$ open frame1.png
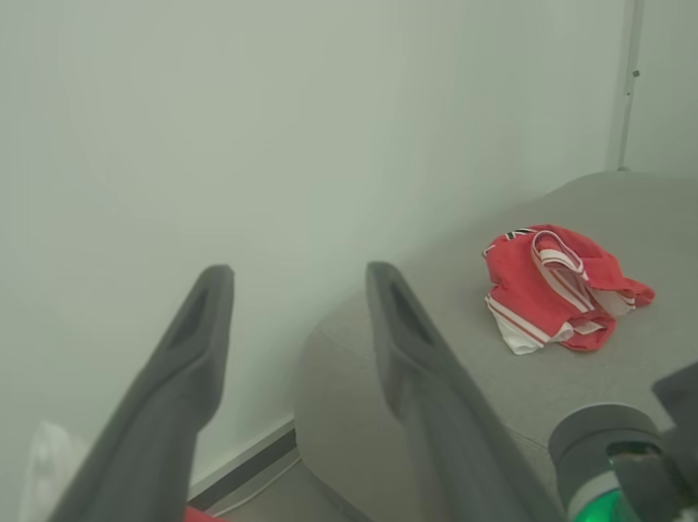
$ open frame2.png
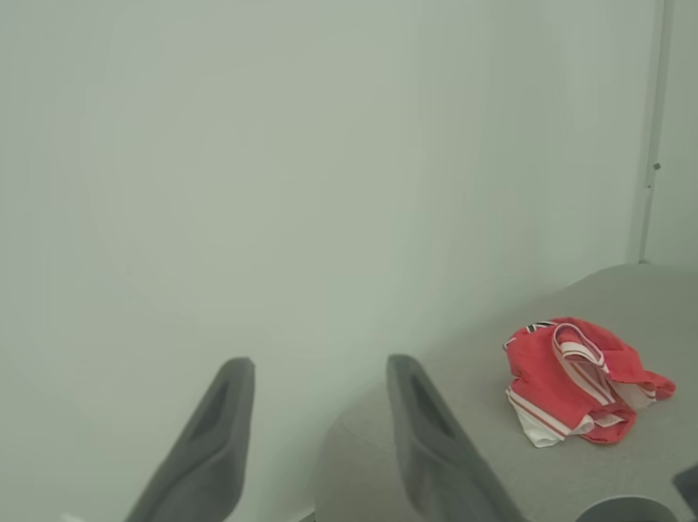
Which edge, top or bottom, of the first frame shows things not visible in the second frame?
bottom

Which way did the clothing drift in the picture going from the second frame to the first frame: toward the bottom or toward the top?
toward the top

